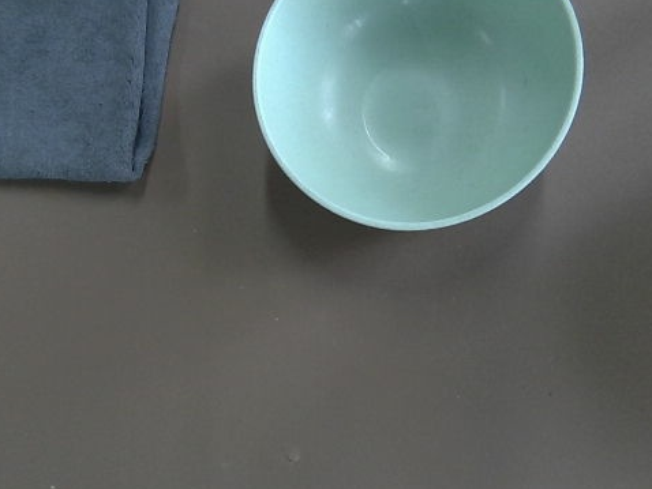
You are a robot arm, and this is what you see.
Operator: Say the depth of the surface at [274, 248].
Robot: Around 32.0 centimetres.
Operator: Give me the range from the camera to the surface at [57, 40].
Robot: Maybe 34.8 centimetres.
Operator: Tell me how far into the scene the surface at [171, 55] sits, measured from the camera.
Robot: 34.3 centimetres, roughly.
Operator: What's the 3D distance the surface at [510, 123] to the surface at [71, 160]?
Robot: They're about 22.2 centimetres apart.
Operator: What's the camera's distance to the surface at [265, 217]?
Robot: Somewhere near 32.3 centimetres.
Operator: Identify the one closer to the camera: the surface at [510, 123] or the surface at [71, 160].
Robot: I'd say the surface at [510, 123].
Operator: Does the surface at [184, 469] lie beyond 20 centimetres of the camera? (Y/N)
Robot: Y.
